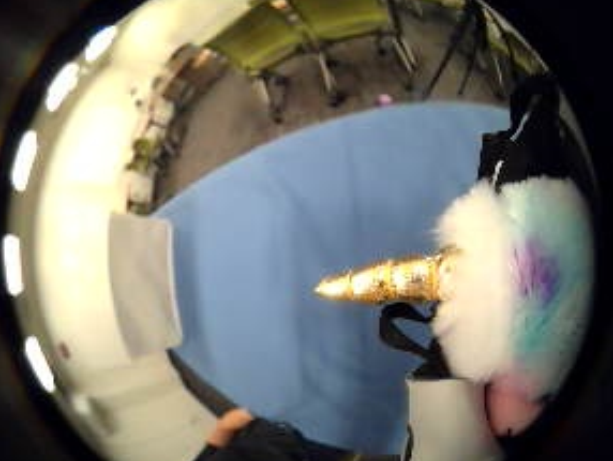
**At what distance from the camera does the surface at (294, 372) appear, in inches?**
7.0

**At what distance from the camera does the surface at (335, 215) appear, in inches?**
6.9

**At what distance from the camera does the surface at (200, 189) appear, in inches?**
10.5

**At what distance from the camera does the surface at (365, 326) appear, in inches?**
6.1

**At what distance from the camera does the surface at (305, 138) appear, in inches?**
7.6

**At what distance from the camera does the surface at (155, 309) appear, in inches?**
9.7

